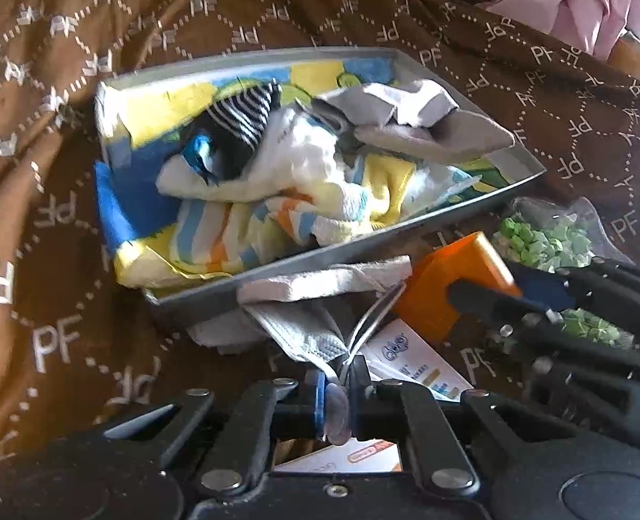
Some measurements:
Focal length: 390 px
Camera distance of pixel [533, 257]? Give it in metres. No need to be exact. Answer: 0.24 metres
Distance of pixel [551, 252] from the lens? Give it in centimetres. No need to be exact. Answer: 25 centimetres
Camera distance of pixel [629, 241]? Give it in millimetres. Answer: 316 millimetres
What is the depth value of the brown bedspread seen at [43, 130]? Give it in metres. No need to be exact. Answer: 0.25 metres
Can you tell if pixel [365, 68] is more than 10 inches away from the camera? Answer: yes
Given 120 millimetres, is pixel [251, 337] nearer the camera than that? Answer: no
